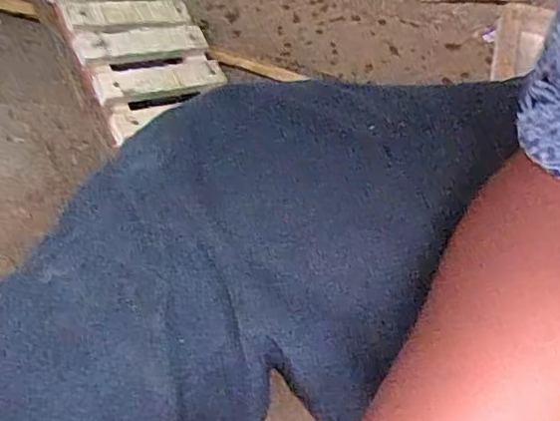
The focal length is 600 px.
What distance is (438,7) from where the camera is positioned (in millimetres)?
907

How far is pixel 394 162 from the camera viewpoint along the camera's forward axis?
312 mm

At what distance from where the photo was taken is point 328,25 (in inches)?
28.34

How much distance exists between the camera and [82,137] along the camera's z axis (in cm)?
52.5

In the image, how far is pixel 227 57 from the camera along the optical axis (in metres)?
0.641

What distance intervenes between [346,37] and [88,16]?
31.0 centimetres

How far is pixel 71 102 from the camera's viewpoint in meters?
0.533

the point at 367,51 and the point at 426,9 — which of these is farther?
the point at 426,9

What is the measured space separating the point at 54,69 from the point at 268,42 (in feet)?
0.835

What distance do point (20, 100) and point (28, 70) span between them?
4.6 cm

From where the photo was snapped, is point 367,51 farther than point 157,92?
Yes

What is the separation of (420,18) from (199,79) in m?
0.455

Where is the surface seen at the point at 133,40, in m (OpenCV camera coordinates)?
(-0.132, -0.152, 0.535)

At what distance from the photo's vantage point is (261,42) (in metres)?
0.693

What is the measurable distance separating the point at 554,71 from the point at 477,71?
0.488 meters

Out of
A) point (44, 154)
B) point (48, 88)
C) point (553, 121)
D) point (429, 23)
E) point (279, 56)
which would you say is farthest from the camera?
point (429, 23)

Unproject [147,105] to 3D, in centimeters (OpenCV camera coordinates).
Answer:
(-11.4, -9.1, 51.3)

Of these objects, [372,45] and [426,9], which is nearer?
[372,45]

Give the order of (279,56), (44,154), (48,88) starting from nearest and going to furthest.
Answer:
(44,154), (48,88), (279,56)

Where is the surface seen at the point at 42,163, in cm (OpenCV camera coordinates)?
(-19.1, -3.8, 47.8)

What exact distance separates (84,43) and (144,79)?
60 millimetres

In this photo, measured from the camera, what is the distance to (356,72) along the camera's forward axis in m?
0.692

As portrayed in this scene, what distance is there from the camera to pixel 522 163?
0.275 metres
